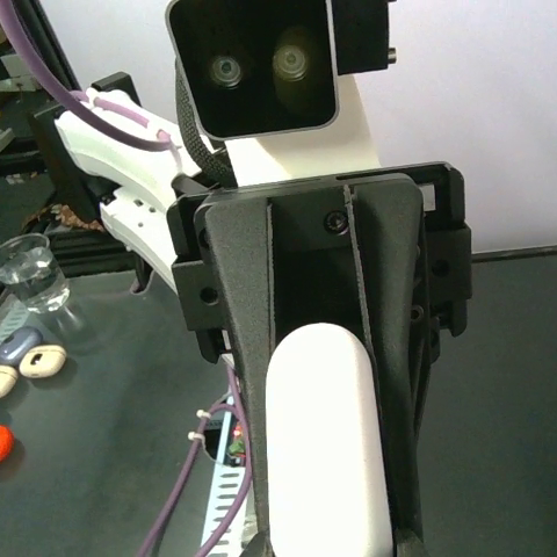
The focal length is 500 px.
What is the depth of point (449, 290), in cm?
17.5
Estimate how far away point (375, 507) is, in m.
0.097
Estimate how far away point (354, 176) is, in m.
0.168
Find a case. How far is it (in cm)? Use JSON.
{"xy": [325, 448], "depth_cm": 10.2}
